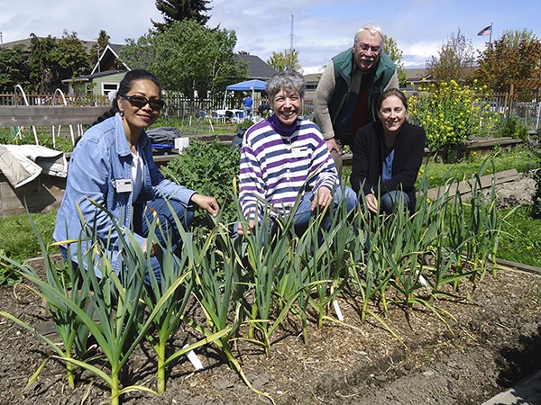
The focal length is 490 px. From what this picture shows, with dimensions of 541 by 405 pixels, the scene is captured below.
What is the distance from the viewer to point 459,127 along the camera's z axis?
8.10 meters

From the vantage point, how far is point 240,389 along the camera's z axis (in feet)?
6.19

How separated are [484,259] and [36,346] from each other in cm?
249

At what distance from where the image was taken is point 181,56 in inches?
901

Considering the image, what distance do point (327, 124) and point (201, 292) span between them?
209 cm

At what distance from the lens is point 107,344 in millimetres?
1710

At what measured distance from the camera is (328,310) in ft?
8.30

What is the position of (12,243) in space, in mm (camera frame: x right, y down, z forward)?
(-1984, 315, 3777)

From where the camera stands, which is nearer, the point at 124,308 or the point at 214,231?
the point at 124,308

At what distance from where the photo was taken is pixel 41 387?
1877 mm

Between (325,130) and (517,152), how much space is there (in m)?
7.42

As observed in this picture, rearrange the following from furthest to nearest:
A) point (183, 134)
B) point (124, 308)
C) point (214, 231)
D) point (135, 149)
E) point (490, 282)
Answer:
1. point (183, 134)
2. point (490, 282)
3. point (135, 149)
4. point (214, 231)
5. point (124, 308)

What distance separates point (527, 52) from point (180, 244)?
33.4 meters

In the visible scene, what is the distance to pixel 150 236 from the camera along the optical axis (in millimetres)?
1795

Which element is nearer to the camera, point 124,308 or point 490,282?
point 124,308

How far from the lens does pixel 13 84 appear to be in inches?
1590

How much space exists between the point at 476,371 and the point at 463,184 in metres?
4.32

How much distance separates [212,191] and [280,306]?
3.97 ft

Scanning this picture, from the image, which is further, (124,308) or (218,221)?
(218,221)

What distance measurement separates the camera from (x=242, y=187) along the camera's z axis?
115 inches

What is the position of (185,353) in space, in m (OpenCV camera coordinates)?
(-0.34, 0.60, 1.97)

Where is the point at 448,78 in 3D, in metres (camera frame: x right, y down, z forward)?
(9.11, -6.34, 25.16)

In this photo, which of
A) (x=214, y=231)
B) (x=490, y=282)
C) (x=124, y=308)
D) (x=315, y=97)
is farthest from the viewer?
(x=315, y=97)
